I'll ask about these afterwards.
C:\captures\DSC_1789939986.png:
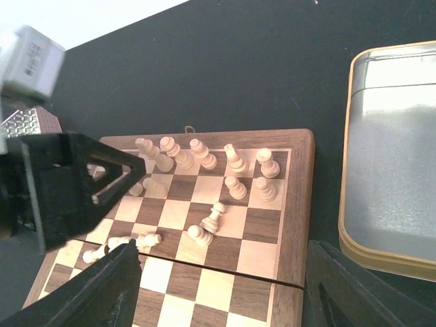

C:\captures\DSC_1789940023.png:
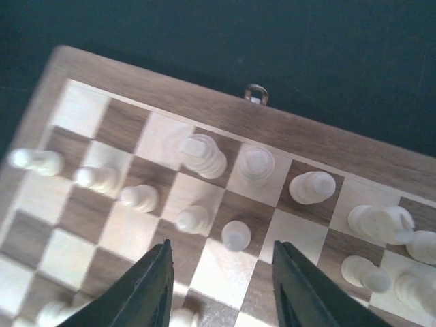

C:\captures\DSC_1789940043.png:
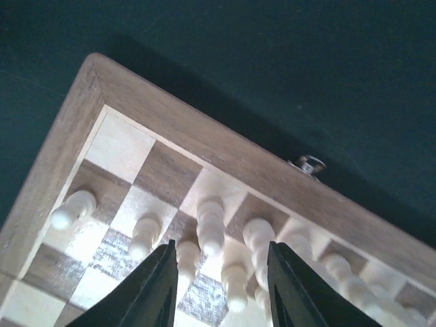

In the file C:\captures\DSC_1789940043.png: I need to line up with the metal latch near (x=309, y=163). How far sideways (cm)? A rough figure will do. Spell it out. Right five centimetres
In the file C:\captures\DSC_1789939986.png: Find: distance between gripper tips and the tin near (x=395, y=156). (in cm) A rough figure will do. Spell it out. Twenty-two centimetres
